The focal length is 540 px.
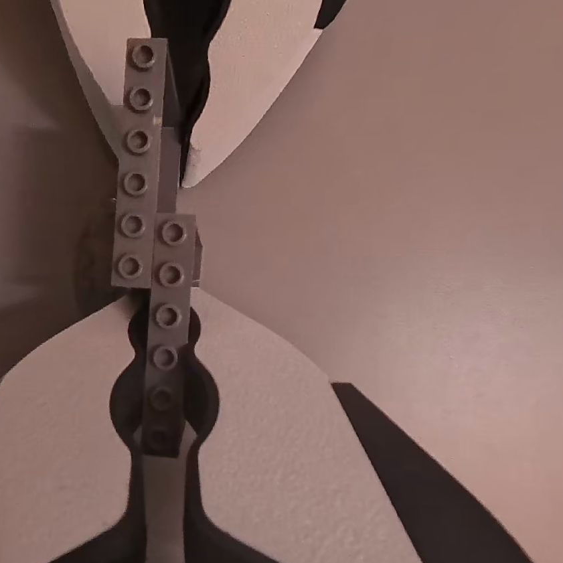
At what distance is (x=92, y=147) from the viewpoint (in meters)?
0.168

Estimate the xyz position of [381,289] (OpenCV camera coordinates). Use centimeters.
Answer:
(2.9, 0.4, 18.4)

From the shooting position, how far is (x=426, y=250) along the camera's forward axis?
0.616 ft

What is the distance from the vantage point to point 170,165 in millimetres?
129

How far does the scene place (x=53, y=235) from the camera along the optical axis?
0.533 ft

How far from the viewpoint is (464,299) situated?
189mm

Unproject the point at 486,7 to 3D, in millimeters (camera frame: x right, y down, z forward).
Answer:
(60, -85, 199)

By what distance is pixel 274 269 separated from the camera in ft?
0.580

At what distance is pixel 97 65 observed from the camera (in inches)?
5.35

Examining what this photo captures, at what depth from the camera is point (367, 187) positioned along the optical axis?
0.610 ft

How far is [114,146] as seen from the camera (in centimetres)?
15.5
